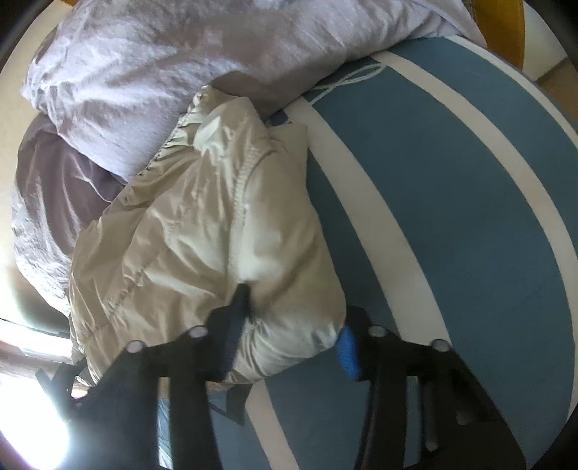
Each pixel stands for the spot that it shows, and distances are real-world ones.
What is the distance between the point at 302,205 and the point at 359,409, measured point to point?
Estimated: 123 millimetres.
What is the distance between the point at 189,75 and the point at 435,124, measured point to point?
Estimated: 200 millimetres.
What is the distance between the point at 335,164 and the point at 417,170, measured point to point?
Estimated: 58 millimetres.
The point at 335,164 and the point at 302,205: which one is nearer to the camera?
The point at 302,205, I think.
What is the distance between the camera and the point at 399,214?
It's about 118 millimetres away.
In this photo, does the point at 189,75 lie less than 330 millimetres from the point the shot was taken from?
Yes.
How far is the point at 435,124 from me, looking through this camera?
Depth: 119 millimetres.
Depth of the point at 417,170 from the viewer?
Maybe 119 millimetres.
